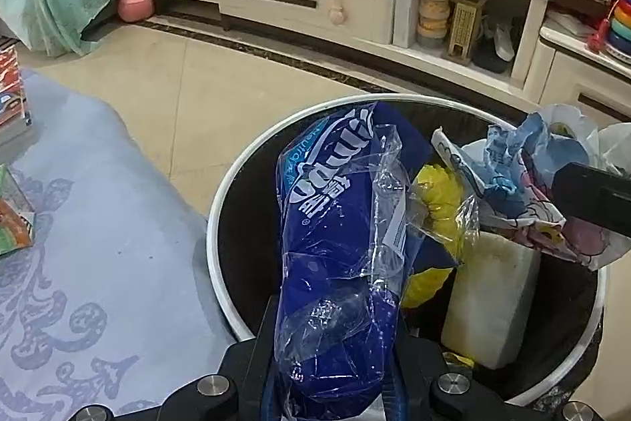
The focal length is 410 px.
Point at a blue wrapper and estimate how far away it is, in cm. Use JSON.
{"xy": [343, 181], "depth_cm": 11.3}
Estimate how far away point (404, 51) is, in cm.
108.3
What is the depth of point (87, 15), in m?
1.30
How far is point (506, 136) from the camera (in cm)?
14.7
